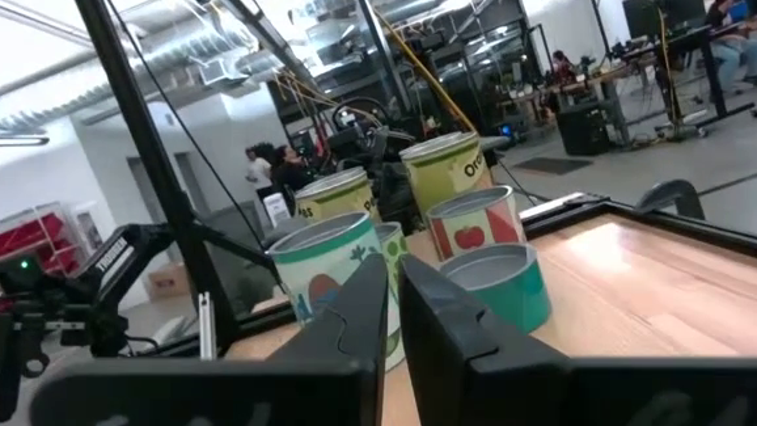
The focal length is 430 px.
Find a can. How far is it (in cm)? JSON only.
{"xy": [473, 220], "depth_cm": 28.3}
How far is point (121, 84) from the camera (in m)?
0.726
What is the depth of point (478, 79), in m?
6.014
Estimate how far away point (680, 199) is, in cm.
64.7
